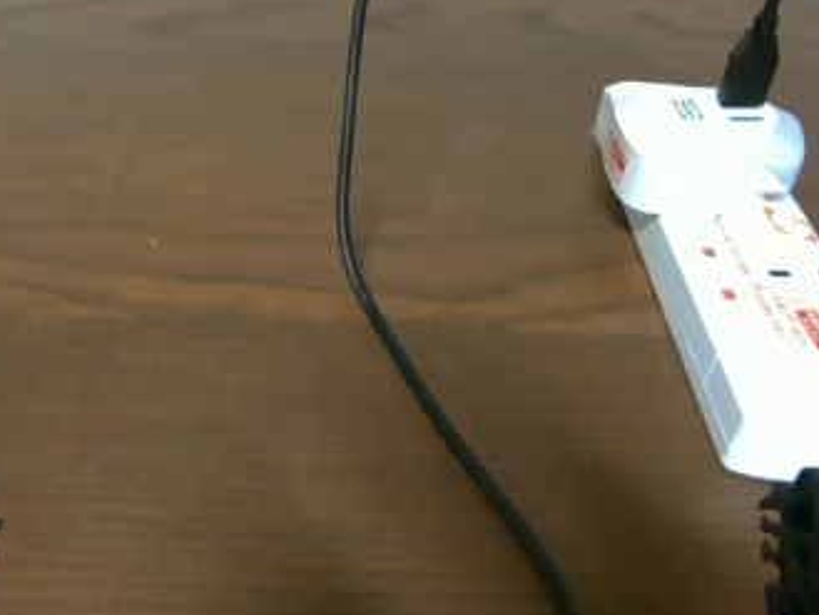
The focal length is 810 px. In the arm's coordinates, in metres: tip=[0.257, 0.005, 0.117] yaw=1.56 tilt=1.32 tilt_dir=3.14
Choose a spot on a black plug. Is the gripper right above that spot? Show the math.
Black plug: at (755, 53)
Where the gripper would land: below the picture
Error right in the picture ≈ 0.144 m
Error up in the picture ≈ 0.230 m
Picture right, in the arm's axes = (cos(yaw), sin(yaw)) = (cos(1.56), sin(1.56)) = (0.011, 1.000)
Picture up, in the arm's axes = (-sin(yaw), cos(yaw)) = (-1.000, 0.011)
Move = error right · picture right + error up · picture up = 0.144 · (0.011, 1.000) + 0.230 · (-1.000, 0.011) = (-0.228, 0.147) m
Goal = tip + move = (0.257, 0.005) + (-0.228, 0.147) = (0.029, 0.152) m
Length of the move = √((-0.228)² + 0.147²) = 0.271 m
Lined up (within 0.02 m)? 0.271 ≥ 0.02, so no
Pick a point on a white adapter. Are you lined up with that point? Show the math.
White adapter: at (810, 402)
Where the gripper would land: below the picture
Error right in the picture ≈ 0.131 m
Error up in the picture ≈ 0.107 m
Picture right, in the arm's axes = (cos(yaw), sin(yaw)) = (cos(1.56), sin(1.56)) = (0.011, 1.000)
Picture up, in the arm's axes = (-sin(yaw), cos(yaw)) = (-1.000, 0.011)
Move = error right · picture right + error up · picture up = 0.131 · (0.011, 1.000) + 0.107 · (-1.000, 0.011) = (-0.106, 0.132) m
Goal = tip + move = (0.257, 0.005) + (-0.106, 0.132) = (0.151, 0.137) m
Length of the move = √((-0.106)² + 0.132²) = 0.169 m
Lined up (within 0.02 m)? 0.169 ≥ 0.02, so no
